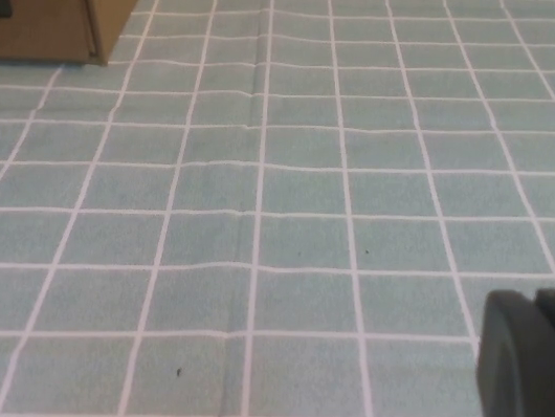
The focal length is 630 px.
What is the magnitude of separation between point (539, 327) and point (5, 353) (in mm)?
232

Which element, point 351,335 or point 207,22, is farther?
point 207,22

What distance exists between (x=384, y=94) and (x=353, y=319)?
19.1 cm

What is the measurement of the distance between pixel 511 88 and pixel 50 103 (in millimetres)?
301

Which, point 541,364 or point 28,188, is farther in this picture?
point 28,188

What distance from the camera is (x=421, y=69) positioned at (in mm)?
444

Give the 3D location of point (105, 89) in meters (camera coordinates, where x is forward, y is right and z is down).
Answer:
(0.421, -0.113, -0.078)

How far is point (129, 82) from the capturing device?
0.43m

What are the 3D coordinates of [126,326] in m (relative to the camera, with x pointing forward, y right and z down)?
(0.274, -0.065, 0.051)

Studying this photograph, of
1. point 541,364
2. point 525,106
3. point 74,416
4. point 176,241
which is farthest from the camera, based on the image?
point 525,106

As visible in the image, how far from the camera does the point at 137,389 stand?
0.25 metres

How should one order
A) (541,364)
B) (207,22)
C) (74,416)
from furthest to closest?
(207,22)
(74,416)
(541,364)

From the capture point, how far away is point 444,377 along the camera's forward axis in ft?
0.83

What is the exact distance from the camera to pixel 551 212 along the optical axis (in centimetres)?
33.1

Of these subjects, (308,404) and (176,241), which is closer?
(308,404)

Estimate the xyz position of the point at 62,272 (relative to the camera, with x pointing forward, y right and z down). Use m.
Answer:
(0.298, -0.100, 0.030)

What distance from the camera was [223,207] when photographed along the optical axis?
0.33 m

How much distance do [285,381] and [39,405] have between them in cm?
9.5

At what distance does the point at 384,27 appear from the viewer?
49.1 cm

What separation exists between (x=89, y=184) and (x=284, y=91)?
14.5 centimetres

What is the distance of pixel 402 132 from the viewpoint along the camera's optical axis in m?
0.39

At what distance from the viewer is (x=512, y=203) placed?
336 millimetres

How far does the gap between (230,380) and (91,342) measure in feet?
0.21
